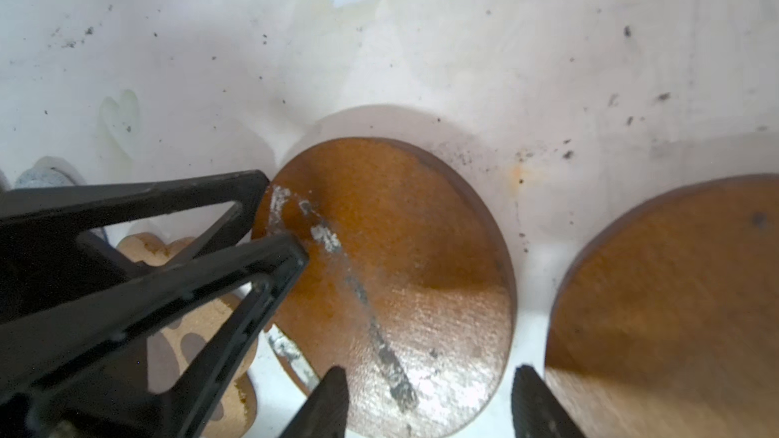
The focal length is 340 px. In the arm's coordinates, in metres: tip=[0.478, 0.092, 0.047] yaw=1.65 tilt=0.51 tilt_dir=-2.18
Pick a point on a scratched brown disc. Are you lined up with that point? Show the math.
Scratched brown disc: pixel (397, 307)
Spot straight below the gripper: (448, 346)
Gap right in the image ≈ -0.019 m
Gap up in the image ≈ 0.010 m
Image right, in the arm's axes = (cos(yaw), sin(yaw)) = (cos(1.65), sin(1.65)) = (-0.079, 0.997)
Image up, in the arm's axes = (-sin(yaw), cos(yaw)) = (-0.997, -0.079)
Move = gap right × image right + gap up × image up = -0.019 × (-0.079, 0.997) + 0.010 × (-0.997, -0.079) = (-0.008, -0.020) m
Goal = tip + move = (0.478, 0.092) + (-0.008, -0.020) = (0.470, 0.072) m
Length of the move = √((-0.008)² + (-0.020)²) = 0.022 m
Lined up (within 0.02 m)? 0.022 ≥ 0.02, so no
